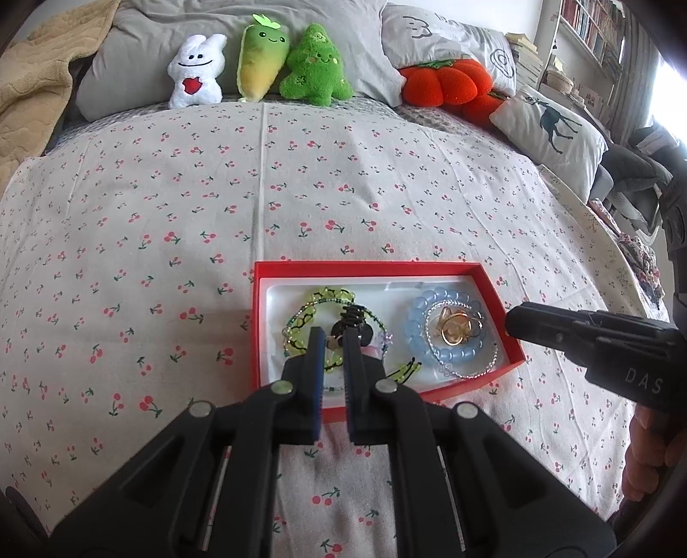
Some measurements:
[request] Depth-wise, the spot at x=249, y=445 or the spot at x=253, y=299: which comes first?
[reply] The spot at x=249, y=445
[request] Depth-wise, the spot at x=189, y=298 or the spot at x=260, y=378: which comes first?
[reply] The spot at x=260, y=378
[request] Depth-wise, the spot at x=140, y=415 or the spot at x=552, y=203: which comes first?
[reply] The spot at x=140, y=415
[request] Would the spot at x=301, y=158 be more than 20 centimeters from the camera in this shot?
[reply] Yes
[request] How far does the spot at x=189, y=298 sit from the spot at x=140, y=415? Roughly is fine.
[reply] About 10 centimeters
[request] Find the distance between the spot at x=552, y=203 and the spot at x=260, y=378. Roughly is fine.
[reply] About 63 centimeters
